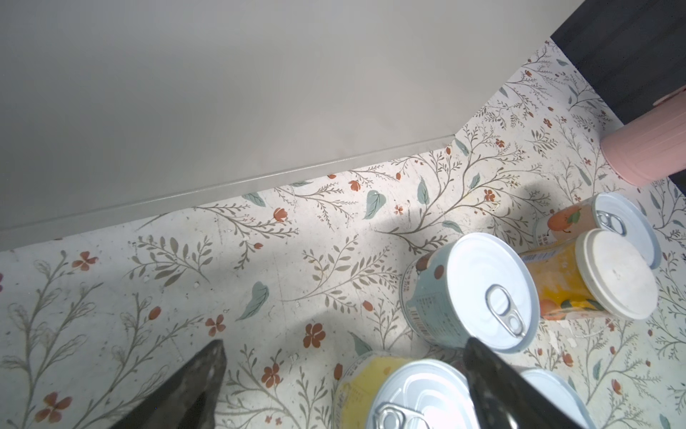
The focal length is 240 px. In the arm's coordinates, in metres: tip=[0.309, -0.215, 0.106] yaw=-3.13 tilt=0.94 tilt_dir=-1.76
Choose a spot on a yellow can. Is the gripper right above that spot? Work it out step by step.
Yellow can: at (594, 279)
Going straight down, the gripper lands at: (307, 347)
Gap right in the image ≈ 0.196 m
Gap up in the image ≈ 0.040 m
Image right, in the arm's axes = (cos(yaw), sin(yaw)) = (cos(-3.13), sin(-3.13)) = (-1.000, -0.012)
Image up, in the arm's axes = (-sin(yaw), cos(yaw)) = (0.012, -1.000)
Move = gap right · image right + gap up · image up = 0.196 · (-1.000, -0.012) + 0.040 · (0.012, -1.000) = (-0.196, -0.042) m
Goal = tip + move = (0.309, -0.215) + (-0.196, -0.042) = (0.113, -0.257) m
Distance to move = √((-0.196)² + (-0.042)²) = 0.200 m
Lined up (within 0.02 m)? 0.200 ≥ 0.02, so no
